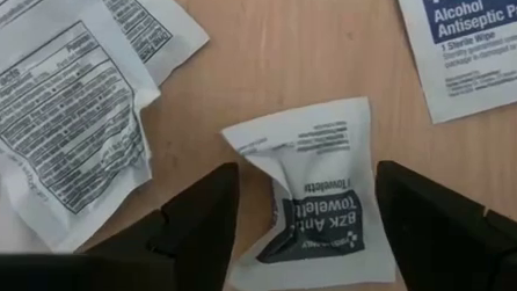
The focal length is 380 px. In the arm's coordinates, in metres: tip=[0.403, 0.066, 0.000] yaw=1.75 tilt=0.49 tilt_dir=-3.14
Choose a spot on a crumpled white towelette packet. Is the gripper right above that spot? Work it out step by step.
Crumpled white towelette packet: at (310, 190)
Where the gripper would land: (304, 173)
Gap right in the image ≈ 0.001 m
Gap up in the image ≈ -0.004 m
Image right, in the arm's axes = (cos(yaw), sin(yaw)) = (cos(1.75), sin(1.75)) = (-0.178, 0.984)
Image up, in the arm's axes = (-sin(yaw), cos(yaw)) = (-0.984, -0.178)
Move = gap right * image right + gap up * image up = 0.001 * (-0.178, 0.984) + (-0.004) * (-0.984, -0.178) = (0.004, 0.002) m
Goal = tip + move = (0.403, 0.066) + (0.004, 0.002) = (0.407, 0.068) m
Length of the move = sqrt(0.004^2 + 0.002^2) = 0.004 m
Lined up (within 0.02 m)? 0.004 < 0.02, so yes
